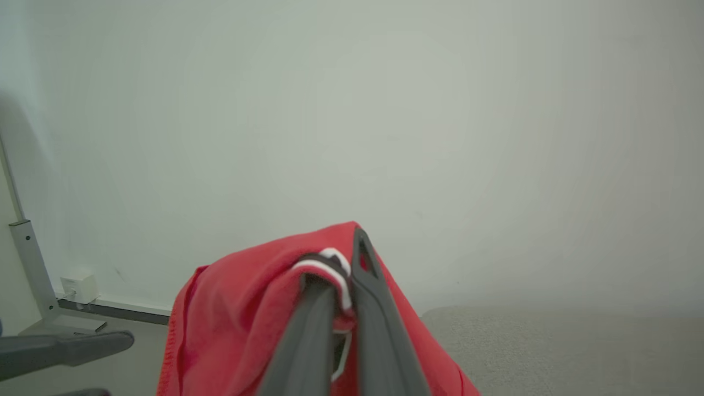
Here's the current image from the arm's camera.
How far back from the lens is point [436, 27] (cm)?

53.5 centimeters

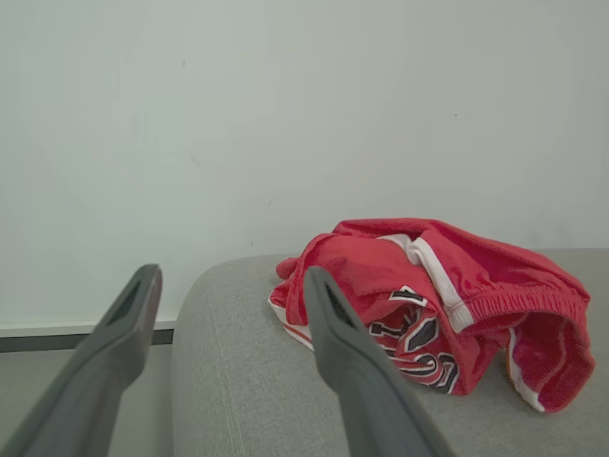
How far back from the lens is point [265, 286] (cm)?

43.5 centimeters

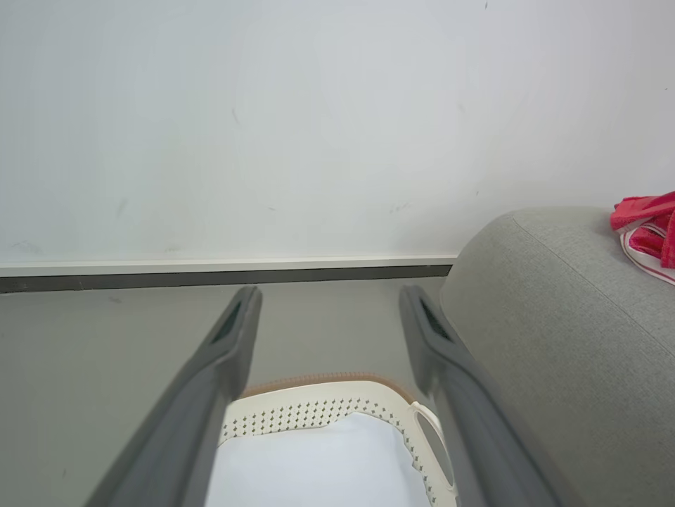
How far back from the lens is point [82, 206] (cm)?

59.0 centimeters

